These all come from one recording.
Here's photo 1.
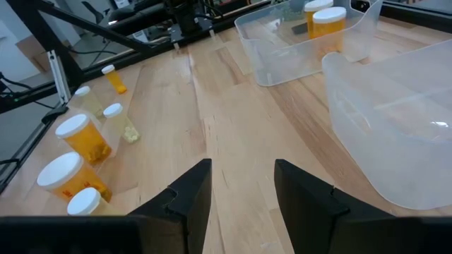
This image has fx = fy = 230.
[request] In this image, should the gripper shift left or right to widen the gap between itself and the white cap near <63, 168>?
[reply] right
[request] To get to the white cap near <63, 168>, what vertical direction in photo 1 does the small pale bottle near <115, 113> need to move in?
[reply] down
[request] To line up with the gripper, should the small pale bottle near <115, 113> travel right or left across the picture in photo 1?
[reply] right
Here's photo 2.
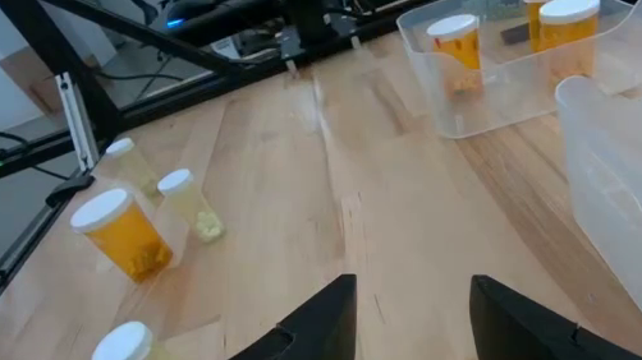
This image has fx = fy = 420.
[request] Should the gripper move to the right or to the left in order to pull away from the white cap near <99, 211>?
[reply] right
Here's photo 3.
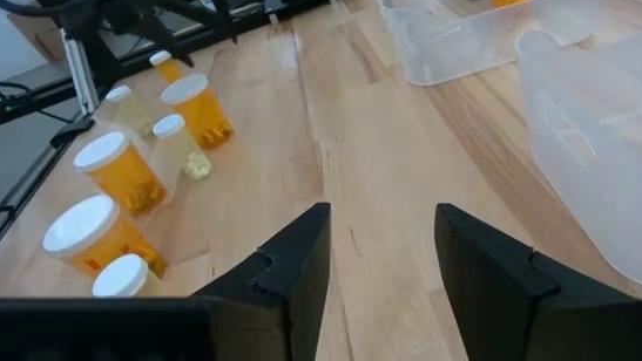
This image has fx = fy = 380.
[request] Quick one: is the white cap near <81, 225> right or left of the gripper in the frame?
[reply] left
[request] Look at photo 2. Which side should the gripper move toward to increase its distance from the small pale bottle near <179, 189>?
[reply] right
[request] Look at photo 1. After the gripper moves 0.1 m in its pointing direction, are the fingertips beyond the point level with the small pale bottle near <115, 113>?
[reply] no
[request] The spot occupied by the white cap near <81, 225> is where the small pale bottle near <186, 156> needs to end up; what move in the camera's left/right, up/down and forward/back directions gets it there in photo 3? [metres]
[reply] left 0.019 m, down 0.042 m and back 0.108 m
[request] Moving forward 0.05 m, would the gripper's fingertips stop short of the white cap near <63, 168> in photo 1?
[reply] yes
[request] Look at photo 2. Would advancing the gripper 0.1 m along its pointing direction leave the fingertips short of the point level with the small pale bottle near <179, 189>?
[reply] yes
